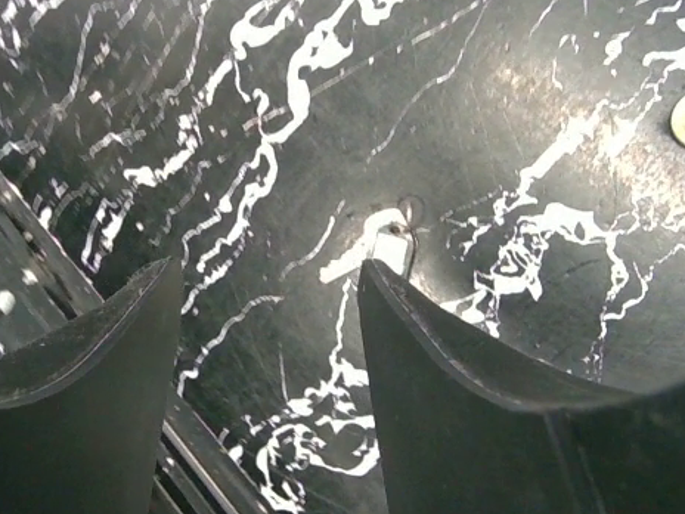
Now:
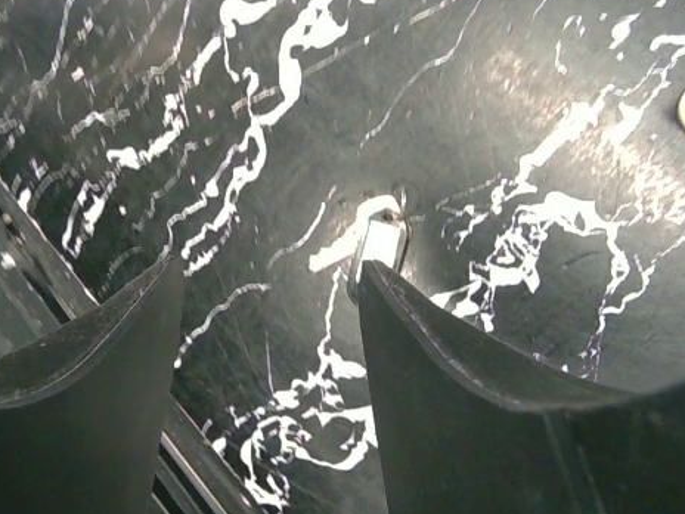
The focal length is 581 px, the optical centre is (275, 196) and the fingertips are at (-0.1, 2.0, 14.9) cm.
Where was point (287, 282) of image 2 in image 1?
[299, 294]
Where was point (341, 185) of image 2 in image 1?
[349, 199]
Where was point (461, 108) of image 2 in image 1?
[463, 124]
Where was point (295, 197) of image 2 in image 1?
[306, 211]
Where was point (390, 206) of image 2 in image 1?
[397, 219]
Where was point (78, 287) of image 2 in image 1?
[98, 301]
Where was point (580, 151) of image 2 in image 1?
[578, 163]
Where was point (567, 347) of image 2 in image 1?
[570, 353]
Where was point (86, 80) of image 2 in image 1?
[103, 102]
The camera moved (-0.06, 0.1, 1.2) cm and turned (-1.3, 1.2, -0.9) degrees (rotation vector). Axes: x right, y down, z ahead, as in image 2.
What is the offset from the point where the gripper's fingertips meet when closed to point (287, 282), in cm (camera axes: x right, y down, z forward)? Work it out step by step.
Match in image 1: (299, 294)
Lens distortion: small
With the camera's turn undone = (299, 294) rotated by (1.3, -1.2, 0.9) degrees = (285, 281)
Disparity in x = 285 − 287 = -2 px, too small to triangulate
Depth ≈ 28.9 cm
Right of the camera = (x − centre x) × depth / focal length = (287 − 275) × 28.9 / 581 = 0.6 cm
Down from the camera = (y − centre y) × depth / focal length = (282 − 196) × 28.9 / 581 = 4.3 cm
Offset = (right, down, depth) − fingertips = (0.6, 4.3, 28.9) − (-0.1, 2.0, 14.9) = (0.7, 2.3, 14.0) cm
Is that point where the fingertips would close? no
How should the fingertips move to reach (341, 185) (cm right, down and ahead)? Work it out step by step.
Match in image 1: (349, 199)
Lens distortion: small
With the camera's turn undone = (349, 199) rotated by (1.3, -1.2, 0.9) degrees = (337, 187)
Disparity in x = 337 − 341 = -4 px, too small to triangulate
Depth ≈ 27.7 cm
Right of the camera = (x − centre x) × depth / focal length = (341 − 275) × 27.7 / 581 = 3.1 cm
Down from the camera = (y − centre y) × depth / focal length = (185 − 196) × 27.7 / 581 = -0.5 cm
Offset = (right, down, depth) − fingertips = (3.1, -0.5, 27.7) − (-0.1, 2.0, 14.9) = (3.2, -2.5, 12.8) cm
Is that point where the fingertips would close? no
